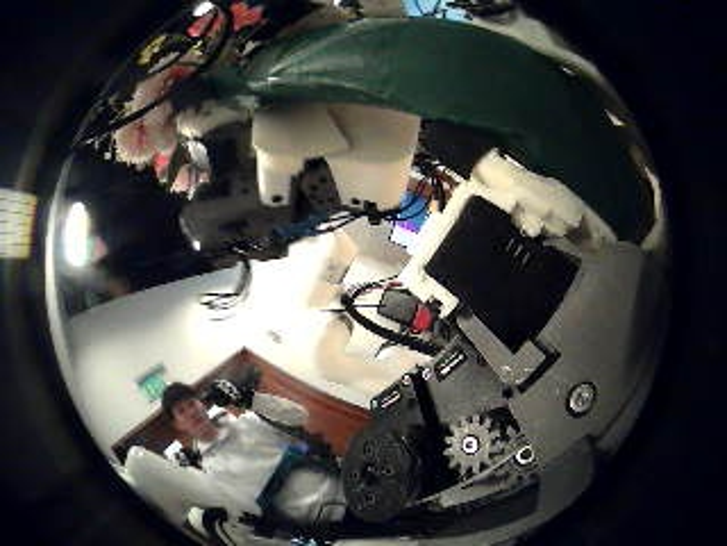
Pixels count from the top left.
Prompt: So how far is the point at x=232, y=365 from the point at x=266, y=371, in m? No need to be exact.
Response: In the real scene, the point at x=232, y=365 and the point at x=266, y=371 are separated by 0.3 meters, point to point.

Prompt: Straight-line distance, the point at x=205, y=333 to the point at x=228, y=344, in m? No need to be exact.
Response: In the real scene, the point at x=205, y=333 and the point at x=228, y=344 are separated by 0.3 meters, point to point.

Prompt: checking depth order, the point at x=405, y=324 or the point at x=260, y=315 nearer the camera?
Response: Depth-wise, of the point at x=405, y=324 and the point at x=260, y=315, the nearer is the point at x=260, y=315.

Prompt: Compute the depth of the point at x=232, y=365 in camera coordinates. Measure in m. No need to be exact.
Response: Relative to the camera, the point at x=232, y=365 sits at a depth of 1.1 meters.

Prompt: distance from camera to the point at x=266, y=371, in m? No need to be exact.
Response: Looking through the camera, the point at x=266, y=371 is about 1.3 meters away.

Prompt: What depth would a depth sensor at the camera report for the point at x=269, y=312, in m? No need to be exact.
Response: The point at x=269, y=312 appears at a camera distance of 1.8 meters.

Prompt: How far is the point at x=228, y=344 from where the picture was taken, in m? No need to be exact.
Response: From the look of it, the point at x=228, y=344 is 1.3 meters from the camera.

